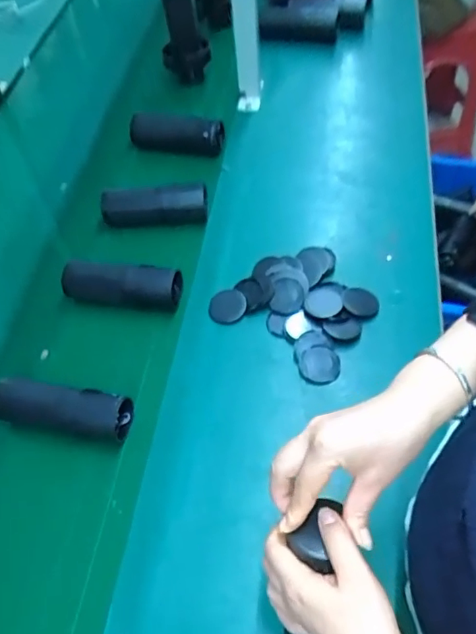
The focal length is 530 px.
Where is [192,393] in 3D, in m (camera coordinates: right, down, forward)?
(-0.057, 0.096, 0.661)

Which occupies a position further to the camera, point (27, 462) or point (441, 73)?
point (441, 73)

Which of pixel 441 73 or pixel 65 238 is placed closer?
pixel 65 238

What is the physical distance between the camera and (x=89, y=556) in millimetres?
575

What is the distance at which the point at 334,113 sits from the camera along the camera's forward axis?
103.6 centimetres

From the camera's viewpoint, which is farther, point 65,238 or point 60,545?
point 65,238

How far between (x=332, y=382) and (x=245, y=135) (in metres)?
0.567

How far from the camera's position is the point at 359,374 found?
0.662 metres

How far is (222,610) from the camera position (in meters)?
0.506

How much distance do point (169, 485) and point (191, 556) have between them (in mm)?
83

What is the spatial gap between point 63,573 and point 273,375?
33.5cm

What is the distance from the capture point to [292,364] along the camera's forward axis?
68.3 centimetres

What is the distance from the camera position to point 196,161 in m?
0.981

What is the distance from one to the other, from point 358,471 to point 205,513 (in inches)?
10.01

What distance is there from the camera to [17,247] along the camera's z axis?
1597 mm

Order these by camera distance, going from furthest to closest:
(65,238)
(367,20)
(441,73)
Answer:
(441,73), (367,20), (65,238)

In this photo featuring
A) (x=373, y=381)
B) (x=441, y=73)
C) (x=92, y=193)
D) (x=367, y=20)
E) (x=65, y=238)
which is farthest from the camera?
(x=441, y=73)

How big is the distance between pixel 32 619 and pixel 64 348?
340 mm

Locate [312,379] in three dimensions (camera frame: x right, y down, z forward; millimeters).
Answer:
(93, 79, 659)

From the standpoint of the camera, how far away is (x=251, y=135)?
3.369 feet

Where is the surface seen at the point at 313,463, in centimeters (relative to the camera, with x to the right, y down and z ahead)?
(5.4, 10.6, 37.3)

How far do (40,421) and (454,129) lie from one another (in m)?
1.979

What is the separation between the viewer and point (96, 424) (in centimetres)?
61.1
